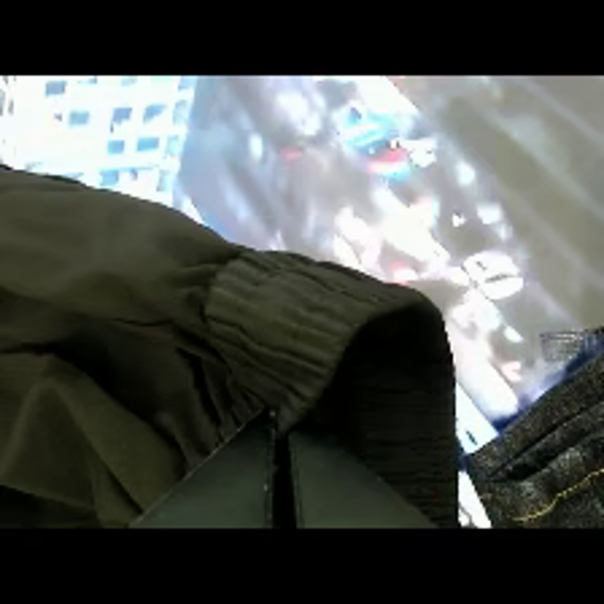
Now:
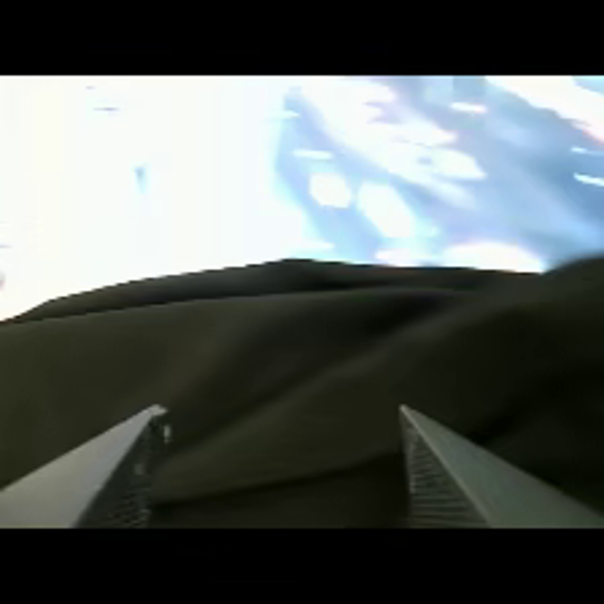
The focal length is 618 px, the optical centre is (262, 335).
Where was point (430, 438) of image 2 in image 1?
on the gripper
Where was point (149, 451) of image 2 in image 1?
on the gripper
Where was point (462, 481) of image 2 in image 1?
on the gripper
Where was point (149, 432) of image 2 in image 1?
on the gripper
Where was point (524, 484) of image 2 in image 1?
on the gripper
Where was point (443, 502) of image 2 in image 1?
on the gripper
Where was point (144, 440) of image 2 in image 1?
on the gripper
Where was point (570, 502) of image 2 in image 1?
on the gripper
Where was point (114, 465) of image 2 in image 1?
on the gripper
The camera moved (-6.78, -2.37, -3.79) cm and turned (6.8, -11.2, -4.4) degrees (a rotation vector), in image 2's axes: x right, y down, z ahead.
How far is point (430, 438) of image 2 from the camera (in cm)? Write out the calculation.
In image 1: it moves with the camera, so can't triangulate
Estimated depth ≈ 14.2 cm
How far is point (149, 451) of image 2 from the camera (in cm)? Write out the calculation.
In image 1: it moves with the camera, so can't triangulate
Estimated depth ≈ 14.9 cm
